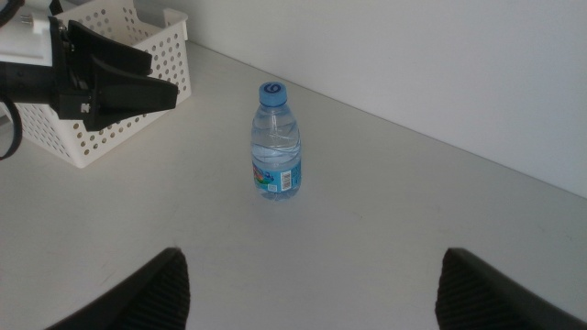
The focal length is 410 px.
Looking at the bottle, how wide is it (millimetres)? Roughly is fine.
58 mm
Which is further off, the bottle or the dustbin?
the dustbin
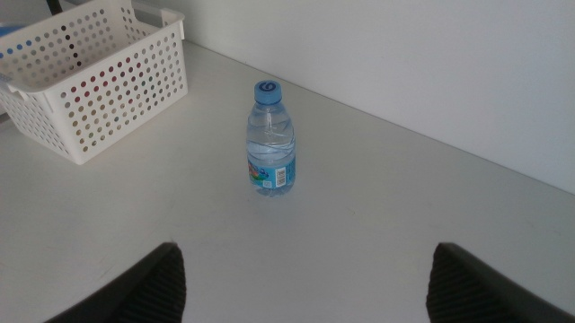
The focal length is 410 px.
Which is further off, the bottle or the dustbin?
the dustbin
